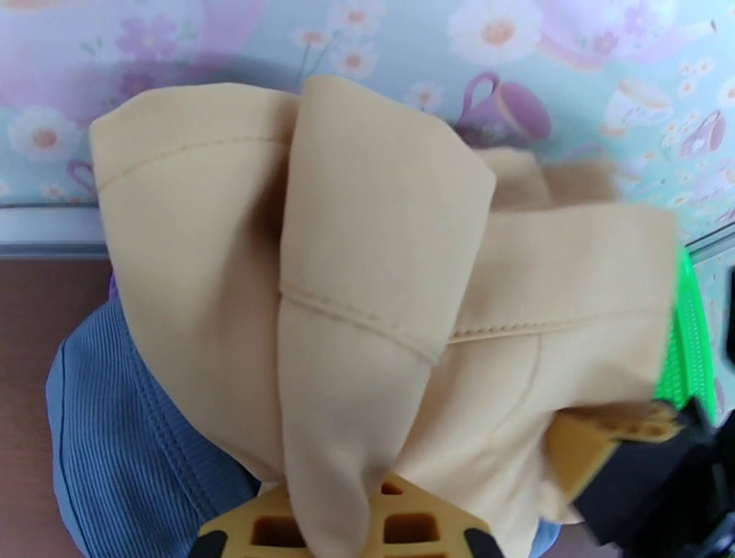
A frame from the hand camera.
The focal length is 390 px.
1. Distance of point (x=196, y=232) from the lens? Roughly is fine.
It's 7 cm away.
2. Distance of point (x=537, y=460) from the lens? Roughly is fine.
It's 13 cm away.
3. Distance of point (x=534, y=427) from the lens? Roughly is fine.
It's 12 cm away.
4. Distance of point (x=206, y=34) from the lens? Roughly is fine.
It's 9 cm away.
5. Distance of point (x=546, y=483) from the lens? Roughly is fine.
It's 13 cm away.
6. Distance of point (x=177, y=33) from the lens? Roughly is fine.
It's 9 cm away.
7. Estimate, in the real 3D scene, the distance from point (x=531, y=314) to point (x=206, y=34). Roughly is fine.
About 13 cm, straight-line.
